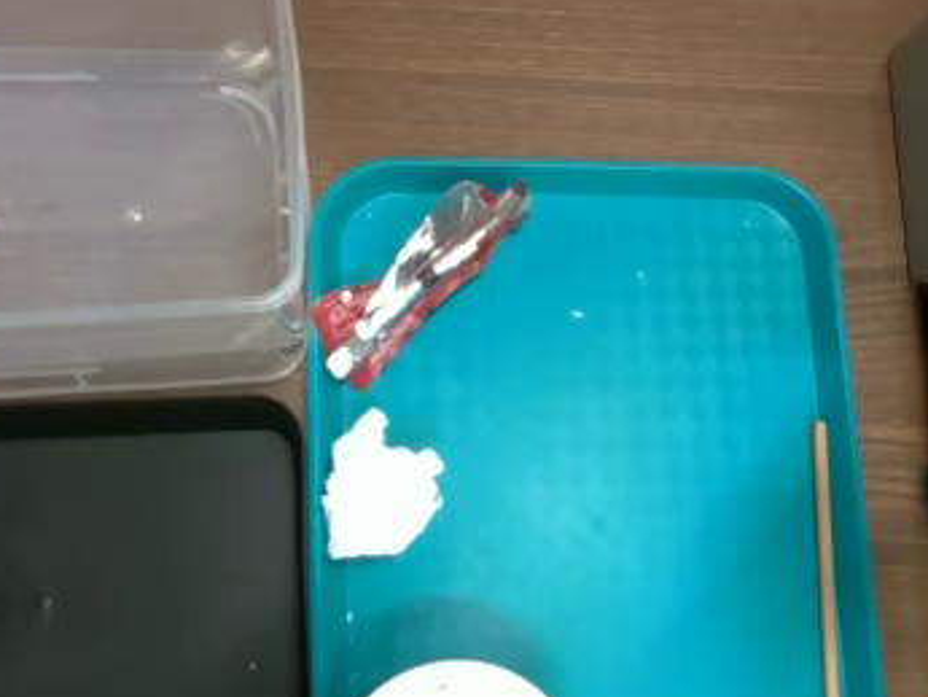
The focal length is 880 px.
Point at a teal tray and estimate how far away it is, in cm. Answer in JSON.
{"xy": [614, 386], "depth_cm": 49.7}
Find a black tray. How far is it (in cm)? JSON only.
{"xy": [6, 574], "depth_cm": 43.1}
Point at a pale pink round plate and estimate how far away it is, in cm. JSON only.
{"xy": [466, 695], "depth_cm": 43.4}
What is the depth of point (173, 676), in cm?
43.6
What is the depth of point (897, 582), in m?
0.509
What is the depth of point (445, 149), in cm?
50.7
